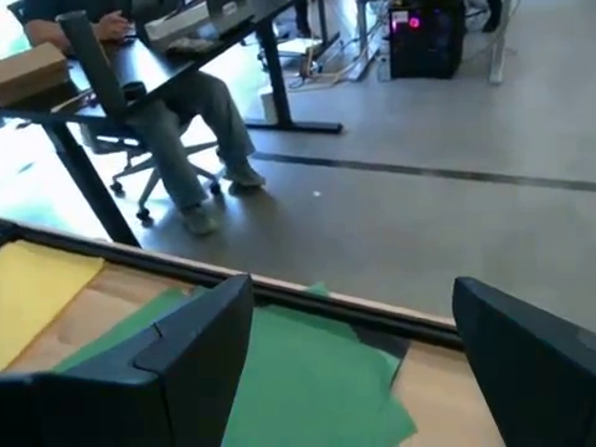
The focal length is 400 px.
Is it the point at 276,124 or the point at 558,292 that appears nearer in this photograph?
the point at 558,292

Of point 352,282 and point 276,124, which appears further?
point 276,124

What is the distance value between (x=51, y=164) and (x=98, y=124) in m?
2.087

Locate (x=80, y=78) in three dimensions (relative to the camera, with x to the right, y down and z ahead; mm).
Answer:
(-690, -459, 1296)

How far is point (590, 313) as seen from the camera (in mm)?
1323

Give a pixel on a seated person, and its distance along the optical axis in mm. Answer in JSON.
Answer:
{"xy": [220, 112], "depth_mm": 1765}

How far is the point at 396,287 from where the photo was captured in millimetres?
1549

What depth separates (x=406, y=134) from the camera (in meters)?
2.381

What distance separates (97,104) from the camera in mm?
1116

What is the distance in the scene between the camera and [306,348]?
0.486 m

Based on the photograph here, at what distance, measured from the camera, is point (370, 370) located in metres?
0.444

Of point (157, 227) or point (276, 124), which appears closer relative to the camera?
point (157, 227)

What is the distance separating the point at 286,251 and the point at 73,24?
115.3 centimetres

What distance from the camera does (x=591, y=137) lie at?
2079mm

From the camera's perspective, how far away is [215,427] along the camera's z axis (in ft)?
0.263

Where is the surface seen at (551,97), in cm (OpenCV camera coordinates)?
(161.4, -80.1, 245.1)

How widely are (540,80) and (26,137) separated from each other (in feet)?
12.659

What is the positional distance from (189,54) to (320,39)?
227.3 cm
